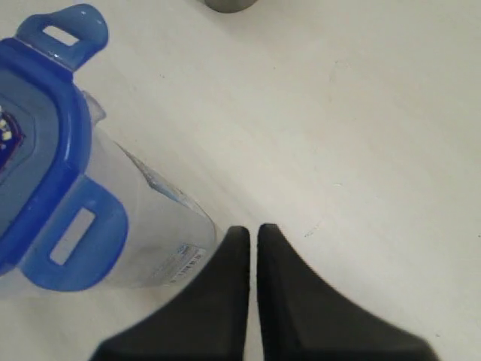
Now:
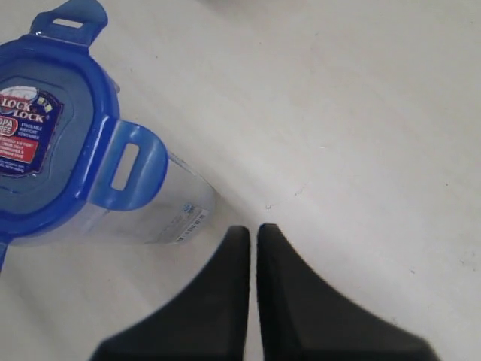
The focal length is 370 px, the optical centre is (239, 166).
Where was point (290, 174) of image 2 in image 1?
[300, 213]
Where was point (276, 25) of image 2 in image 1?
[293, 49]
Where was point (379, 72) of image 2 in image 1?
[404, 104]
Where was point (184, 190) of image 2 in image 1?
[178, 230]
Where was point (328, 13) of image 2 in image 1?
[350, 39]
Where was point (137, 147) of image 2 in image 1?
moved
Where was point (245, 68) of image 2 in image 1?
[256, 92]
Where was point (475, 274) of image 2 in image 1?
out of view
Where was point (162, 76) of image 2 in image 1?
[167, 96]
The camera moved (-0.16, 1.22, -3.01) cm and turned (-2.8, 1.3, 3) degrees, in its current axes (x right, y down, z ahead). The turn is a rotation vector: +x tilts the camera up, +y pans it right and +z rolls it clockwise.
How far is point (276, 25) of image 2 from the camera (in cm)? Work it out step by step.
In image 1: (293, 49)
Lens distortion: small
Corrected for the turn = (293, 49) rotated by (2.8, -1.3, -3) degrees = (279, 27)
Shift in x = 279 - 276 = 3 px, too small to triangulate
Estimated depth ~ 34.8 cm
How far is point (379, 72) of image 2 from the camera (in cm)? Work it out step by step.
In image 1: (404, 104)
Lens distortion: small
Corrected for the turn = (404, 104) rotated by (2.8, -1.3, -3) degrees = (392, 78)
Shift in x = 392 - 379 = 13 px
Pixels from centre = 392 - 239 = 153 px
Depth = (focal length * move right - pixels from centre * move ahead) / shift = (370 * (-0.16) - 153 * (-3.01)) / 13 = (-59.2 - (-460.53)) / 13 = 401.33 / 13 = 30.9 cm
